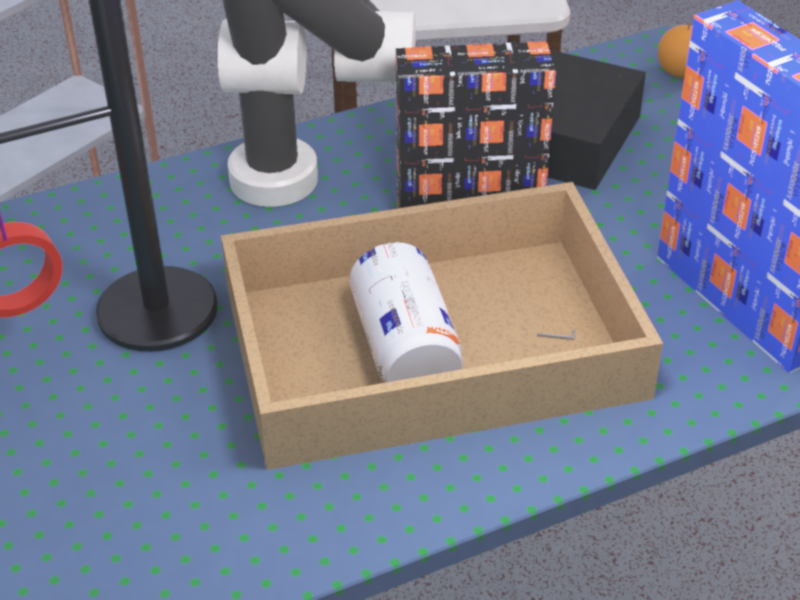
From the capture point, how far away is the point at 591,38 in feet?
10.692

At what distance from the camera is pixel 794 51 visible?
1.220 metres

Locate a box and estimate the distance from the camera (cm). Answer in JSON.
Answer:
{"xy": [472, 120], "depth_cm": 140.1}

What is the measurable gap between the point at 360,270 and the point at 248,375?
157 millimetres

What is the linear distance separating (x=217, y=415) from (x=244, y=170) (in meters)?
0.353

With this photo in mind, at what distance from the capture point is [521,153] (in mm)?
1433

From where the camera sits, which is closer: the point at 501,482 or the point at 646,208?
the point at 501,482

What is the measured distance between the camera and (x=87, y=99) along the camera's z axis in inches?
97.87

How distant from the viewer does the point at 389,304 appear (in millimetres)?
1292

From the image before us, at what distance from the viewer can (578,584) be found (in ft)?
6.744

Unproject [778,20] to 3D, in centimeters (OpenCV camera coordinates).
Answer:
(93.2, -68.8, 331.6)

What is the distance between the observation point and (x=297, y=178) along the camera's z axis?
152.8 centimetres

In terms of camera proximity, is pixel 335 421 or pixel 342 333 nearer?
pixel 335 421

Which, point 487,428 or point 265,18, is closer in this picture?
point 487,428

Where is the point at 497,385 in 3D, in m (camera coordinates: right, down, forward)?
(0.090, 0.079, 1.243)

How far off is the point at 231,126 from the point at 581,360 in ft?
6.157

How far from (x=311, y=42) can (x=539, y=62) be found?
1.946 m

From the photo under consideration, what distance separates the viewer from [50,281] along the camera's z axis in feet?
4.311
